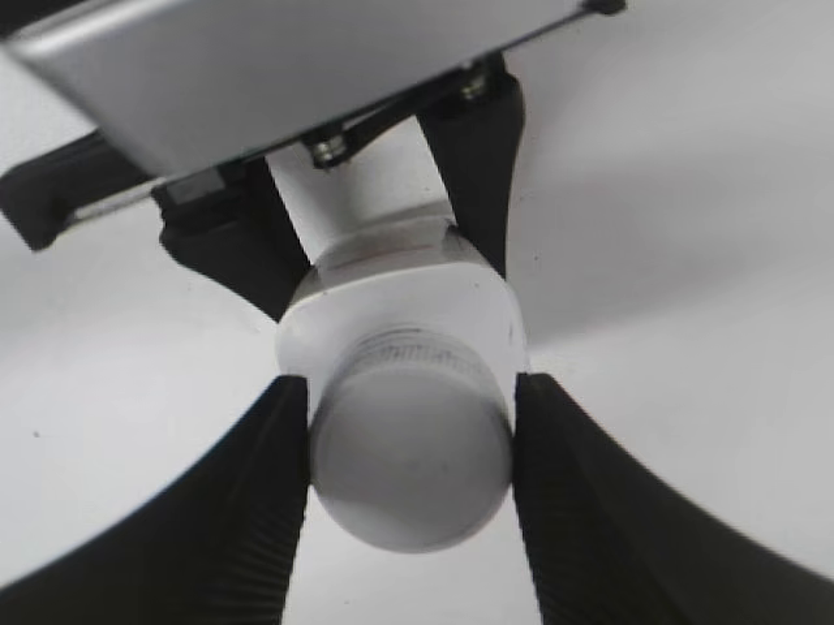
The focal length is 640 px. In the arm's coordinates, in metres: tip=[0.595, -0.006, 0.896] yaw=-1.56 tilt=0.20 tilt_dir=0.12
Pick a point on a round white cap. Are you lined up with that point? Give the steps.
Round white cap: pixel (407, 456)
Going straight down, the gripper lands at: (413, 422)
Error right in the image ≈ -0.001 m
Error up in the image ≈ -0.003 m
Image right, in the arm's axes = (cos(yaw), sin(yaw)) = (cos(-1.56), sin(-1.56)) = (0.011, -1.000)
Image up, in the arm's axes = (-sin(yaw), cos(yaw)) = (1.000, 0.011)
Move = error right * image right + error up * image up = -0.001 * (0.011, -1.000) + (-0.003) * (1.000, 0.011) = (-0.003, 0.001) m
Target = tip + move = (0.595, -0.006) + (-0.003, 0.001) = (0.592, -0.005) m
Length of the move = sqrt((-0.003)^2 + 0.001^2) = 0.003 m
Lined up (within 0.02 m)? 0.003 < 0.02, so yes
